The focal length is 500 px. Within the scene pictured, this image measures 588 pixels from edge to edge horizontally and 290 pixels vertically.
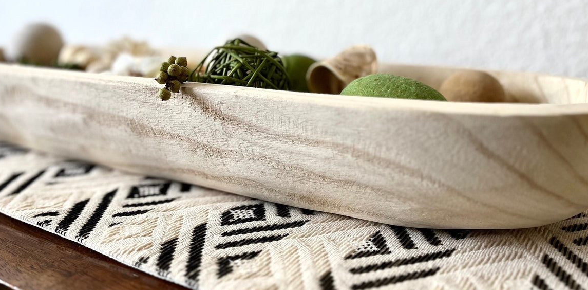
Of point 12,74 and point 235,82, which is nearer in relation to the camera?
point 235,82

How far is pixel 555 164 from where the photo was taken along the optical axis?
0.26 metres

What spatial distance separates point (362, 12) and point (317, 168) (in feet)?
1.37

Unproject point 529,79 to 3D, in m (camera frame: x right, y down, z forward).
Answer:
(0.19, -0.05, 0.42)

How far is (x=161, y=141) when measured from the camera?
1.22ft

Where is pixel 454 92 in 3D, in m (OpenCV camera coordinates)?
(0.13, -0.04, 0.41)

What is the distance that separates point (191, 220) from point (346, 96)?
14cm

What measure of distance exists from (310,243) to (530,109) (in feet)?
0.47

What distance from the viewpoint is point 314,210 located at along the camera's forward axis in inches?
14.0

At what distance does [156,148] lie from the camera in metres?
0.38

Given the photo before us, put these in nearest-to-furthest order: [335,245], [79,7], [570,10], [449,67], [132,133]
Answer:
[335,245]
[132,133]
[449,67]
[570,10]
[79,7]

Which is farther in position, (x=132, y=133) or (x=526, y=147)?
(x=132, y=133)

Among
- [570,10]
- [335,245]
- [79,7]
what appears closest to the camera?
[335,245]

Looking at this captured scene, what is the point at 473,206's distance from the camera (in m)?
0.28

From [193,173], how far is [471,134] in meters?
0.21

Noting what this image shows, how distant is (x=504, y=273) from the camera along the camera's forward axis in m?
0.28

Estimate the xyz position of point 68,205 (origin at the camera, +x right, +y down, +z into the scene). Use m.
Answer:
(-0.17, 0.05, 0.37)

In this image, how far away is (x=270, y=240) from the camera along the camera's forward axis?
1.03 feet

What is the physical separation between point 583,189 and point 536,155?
0.13 feet

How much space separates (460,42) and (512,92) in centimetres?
21

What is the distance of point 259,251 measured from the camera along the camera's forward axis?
30 cm

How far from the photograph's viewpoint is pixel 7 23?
3.99 ft
